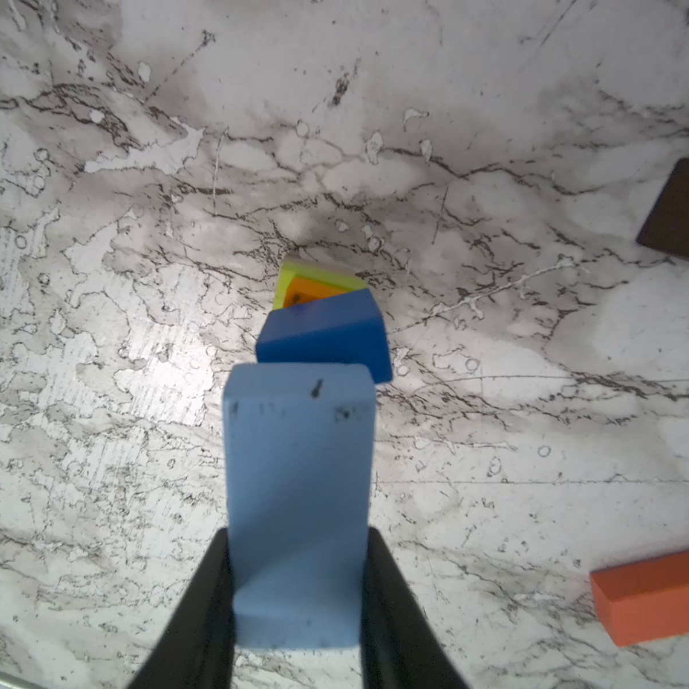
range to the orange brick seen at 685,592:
175 millimetres
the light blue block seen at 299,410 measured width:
28 millimetres
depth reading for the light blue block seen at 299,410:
71 millimetres
